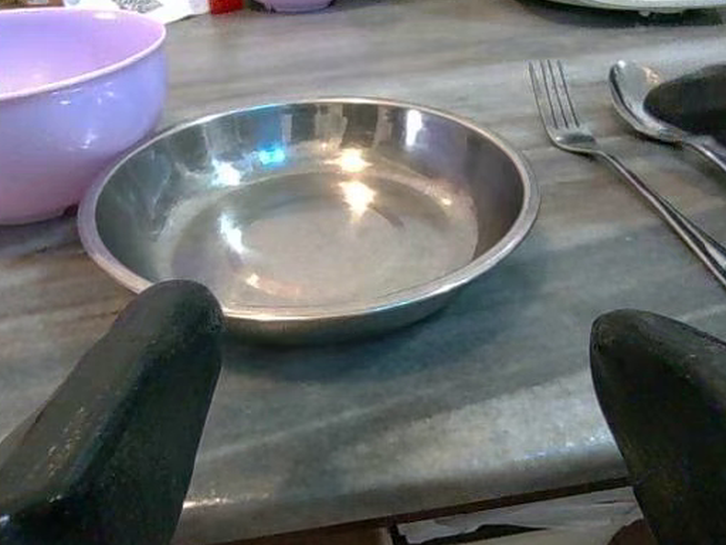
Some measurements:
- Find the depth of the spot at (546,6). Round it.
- That's 56 cm.
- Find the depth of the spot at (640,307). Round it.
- That's 19 cm.
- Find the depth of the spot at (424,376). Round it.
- That's 17 cm.
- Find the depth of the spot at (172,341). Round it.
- That's 8 cm.
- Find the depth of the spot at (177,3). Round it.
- That's 55 cm.
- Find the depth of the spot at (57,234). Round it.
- That's 23 cm.
